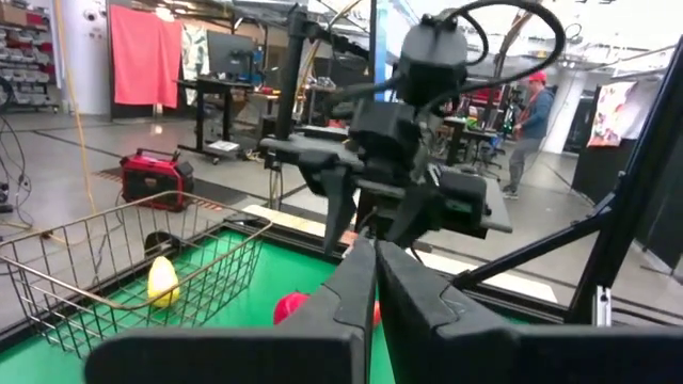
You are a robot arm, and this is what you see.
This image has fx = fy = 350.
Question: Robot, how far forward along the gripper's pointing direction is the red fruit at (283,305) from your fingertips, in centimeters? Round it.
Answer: 30 cm.

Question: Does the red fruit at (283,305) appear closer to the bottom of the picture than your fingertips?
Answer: Yes.

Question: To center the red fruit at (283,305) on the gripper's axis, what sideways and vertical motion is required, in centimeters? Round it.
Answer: Left: 10 cm and down: 25 cm.

